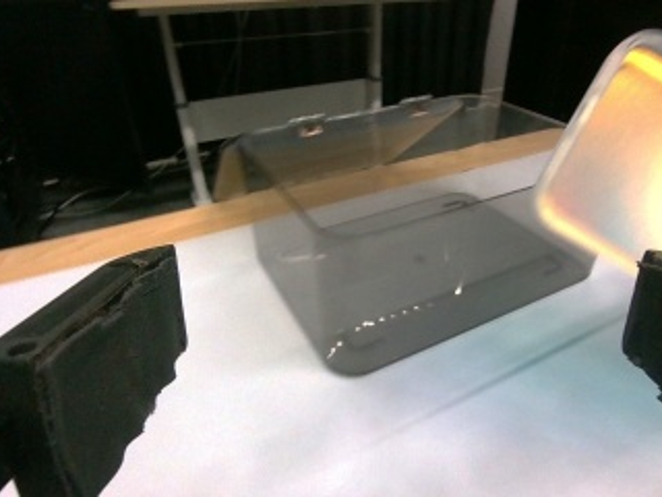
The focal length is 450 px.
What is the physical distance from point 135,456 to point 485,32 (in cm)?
273.1

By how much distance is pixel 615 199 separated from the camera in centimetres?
15.7

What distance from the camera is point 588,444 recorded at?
0.218 m

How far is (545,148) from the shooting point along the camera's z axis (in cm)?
34.6

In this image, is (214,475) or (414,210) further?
(414,210)

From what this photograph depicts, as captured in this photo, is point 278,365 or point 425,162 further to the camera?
point 425,162

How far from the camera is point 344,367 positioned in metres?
0.258

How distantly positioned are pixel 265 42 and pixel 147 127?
54.8 cm

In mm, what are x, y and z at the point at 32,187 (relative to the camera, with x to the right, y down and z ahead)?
(-1089, -223, 1700)

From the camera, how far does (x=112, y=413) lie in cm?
6.9

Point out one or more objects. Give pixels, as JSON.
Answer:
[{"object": "clear box", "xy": [410, 257]}]

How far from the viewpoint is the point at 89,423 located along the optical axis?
0.064 meters

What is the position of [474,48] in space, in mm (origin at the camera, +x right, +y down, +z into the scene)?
(806, -1117, 2446)

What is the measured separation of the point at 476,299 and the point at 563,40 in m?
1.405

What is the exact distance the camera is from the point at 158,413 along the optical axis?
0.248 metres

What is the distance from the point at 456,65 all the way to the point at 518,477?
2.561 metres

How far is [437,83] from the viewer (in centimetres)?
241.0

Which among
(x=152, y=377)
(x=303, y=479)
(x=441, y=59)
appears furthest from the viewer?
(x=441, y=59)
